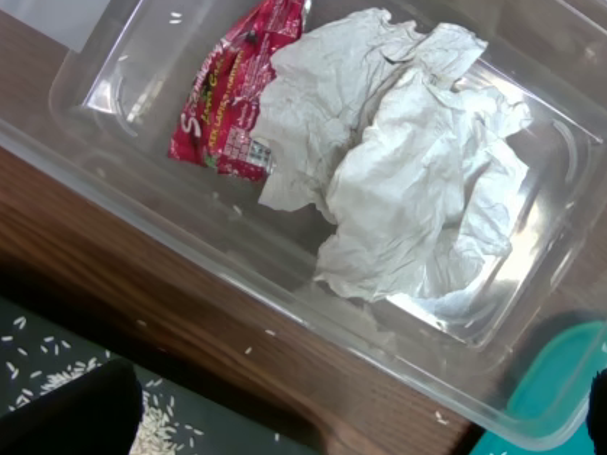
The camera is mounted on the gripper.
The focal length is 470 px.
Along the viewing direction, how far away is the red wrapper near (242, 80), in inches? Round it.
10 in
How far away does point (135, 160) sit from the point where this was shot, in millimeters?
296 mm
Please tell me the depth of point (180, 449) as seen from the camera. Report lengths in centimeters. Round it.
31 cm
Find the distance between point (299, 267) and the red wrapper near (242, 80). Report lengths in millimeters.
115 mm
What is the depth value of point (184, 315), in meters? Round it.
0.31 m
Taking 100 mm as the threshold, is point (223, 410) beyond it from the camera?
Yes
